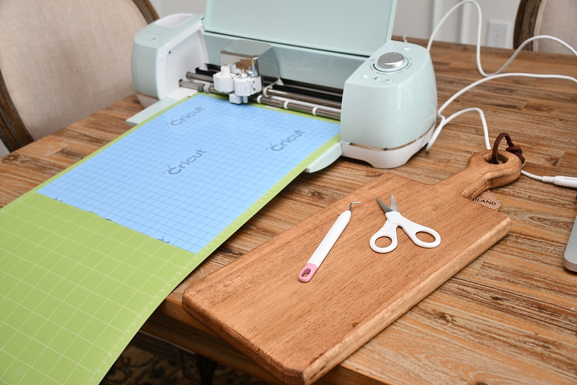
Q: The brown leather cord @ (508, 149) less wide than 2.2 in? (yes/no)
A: yes
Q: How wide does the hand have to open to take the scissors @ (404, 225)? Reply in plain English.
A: 2.9 in or so.
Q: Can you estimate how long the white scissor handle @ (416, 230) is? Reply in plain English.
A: It's 2.8 in long.
